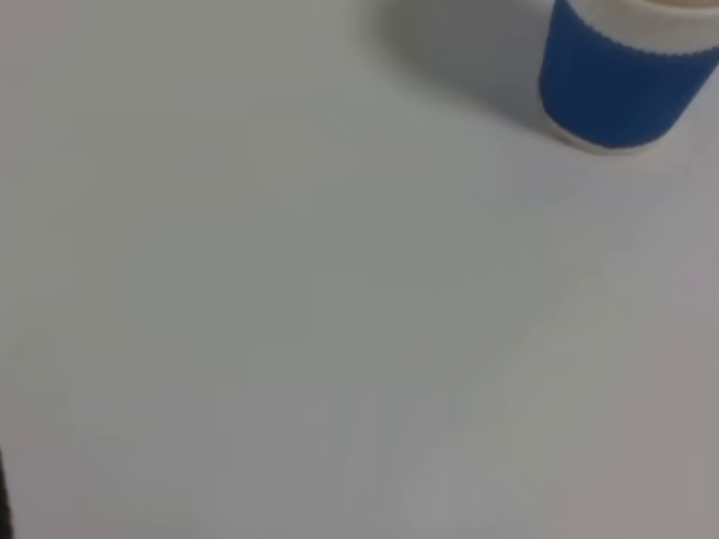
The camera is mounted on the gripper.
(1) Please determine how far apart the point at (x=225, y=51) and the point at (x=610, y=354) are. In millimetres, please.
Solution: 189 millimetres
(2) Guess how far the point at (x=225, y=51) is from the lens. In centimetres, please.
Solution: 44.6 centimetres
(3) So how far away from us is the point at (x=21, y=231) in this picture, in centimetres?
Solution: 38.9 centimetres
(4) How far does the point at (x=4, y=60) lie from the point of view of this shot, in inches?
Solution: 17.1 inches
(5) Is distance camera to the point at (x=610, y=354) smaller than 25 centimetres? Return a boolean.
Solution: false
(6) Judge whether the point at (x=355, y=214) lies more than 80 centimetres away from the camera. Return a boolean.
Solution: false
